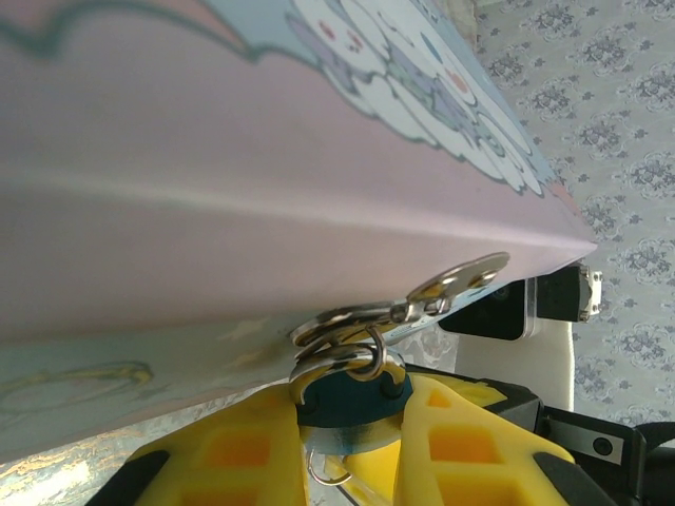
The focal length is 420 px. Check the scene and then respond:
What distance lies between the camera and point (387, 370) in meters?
0.08

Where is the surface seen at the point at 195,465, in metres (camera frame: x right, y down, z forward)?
(-0.022, 0.032, 0.061)

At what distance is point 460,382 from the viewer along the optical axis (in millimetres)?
161

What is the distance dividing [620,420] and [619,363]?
3.18 inches

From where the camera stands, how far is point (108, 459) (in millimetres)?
151

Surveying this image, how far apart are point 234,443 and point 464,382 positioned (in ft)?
0.39

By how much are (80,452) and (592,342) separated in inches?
25.24

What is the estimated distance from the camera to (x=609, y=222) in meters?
0.58

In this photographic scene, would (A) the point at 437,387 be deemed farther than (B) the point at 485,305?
No

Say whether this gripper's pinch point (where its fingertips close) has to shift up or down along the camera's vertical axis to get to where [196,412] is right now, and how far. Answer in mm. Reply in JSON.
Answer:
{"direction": "down", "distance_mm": 37}

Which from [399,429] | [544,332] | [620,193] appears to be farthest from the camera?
[620,193]

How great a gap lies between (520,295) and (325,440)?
4.73 inches

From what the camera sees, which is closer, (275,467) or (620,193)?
(275,467)

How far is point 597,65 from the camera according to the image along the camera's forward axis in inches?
22.67

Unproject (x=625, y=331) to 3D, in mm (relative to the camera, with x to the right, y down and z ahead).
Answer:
(396, 109, 572)

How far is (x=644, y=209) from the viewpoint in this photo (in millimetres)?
555

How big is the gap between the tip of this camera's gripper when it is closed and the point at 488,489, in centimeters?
4.0

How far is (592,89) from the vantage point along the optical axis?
22.83 inches

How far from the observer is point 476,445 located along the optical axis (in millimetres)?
69

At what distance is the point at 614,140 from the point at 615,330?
10.47 inches

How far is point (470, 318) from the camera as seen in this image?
18.4 cm

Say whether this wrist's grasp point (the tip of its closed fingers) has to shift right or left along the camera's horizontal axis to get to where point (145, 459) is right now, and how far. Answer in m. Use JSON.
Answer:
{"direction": "left", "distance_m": 0.031}

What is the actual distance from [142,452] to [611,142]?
677 mm

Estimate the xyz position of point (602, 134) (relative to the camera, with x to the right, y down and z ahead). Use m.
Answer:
(0.366, -0.168, 0.576)

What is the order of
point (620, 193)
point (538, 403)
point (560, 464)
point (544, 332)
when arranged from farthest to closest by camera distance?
point (620, 193) > point (544, 332) > point (538, 403) > point (560, 464)

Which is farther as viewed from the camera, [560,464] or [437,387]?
[437,387]

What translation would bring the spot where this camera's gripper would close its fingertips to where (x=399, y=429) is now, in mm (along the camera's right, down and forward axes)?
(10, 1, -9)
